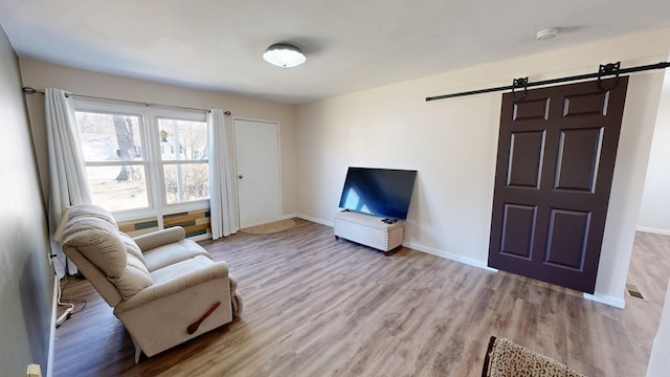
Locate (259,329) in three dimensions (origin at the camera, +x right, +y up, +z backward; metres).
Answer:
(-0.59, -1.10, -2.00)

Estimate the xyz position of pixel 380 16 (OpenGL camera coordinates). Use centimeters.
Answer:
(31, 117, -174)

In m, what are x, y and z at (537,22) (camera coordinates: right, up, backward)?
(1.45, 1.19, -1.83)

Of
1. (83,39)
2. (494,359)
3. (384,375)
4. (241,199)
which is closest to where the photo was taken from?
(494,359)

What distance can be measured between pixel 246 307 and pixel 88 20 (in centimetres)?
245

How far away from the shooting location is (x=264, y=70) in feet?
9.43

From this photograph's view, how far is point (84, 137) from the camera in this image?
295 cm

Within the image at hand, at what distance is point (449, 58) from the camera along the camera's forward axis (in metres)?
2.54

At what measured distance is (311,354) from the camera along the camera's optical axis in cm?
176

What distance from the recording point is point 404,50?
2344mm

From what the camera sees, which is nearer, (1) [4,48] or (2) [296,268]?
(1) [4,48]

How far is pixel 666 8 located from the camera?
1654 millimetres

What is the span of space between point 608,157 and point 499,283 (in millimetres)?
1481

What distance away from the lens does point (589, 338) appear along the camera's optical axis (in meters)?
1.89

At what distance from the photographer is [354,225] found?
3699 mm

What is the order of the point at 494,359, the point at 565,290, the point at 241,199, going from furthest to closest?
the point at 241,199 > the point at 565,290 > the point at 494,359

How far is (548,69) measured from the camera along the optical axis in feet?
7.97

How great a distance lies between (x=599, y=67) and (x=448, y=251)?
228 centimetres

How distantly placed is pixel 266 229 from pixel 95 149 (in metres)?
2.47

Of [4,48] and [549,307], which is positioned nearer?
[4,48]

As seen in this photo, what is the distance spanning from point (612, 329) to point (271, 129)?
4.80 metres

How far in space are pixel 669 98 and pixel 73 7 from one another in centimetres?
732

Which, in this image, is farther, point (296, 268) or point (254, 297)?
point (296, 268)
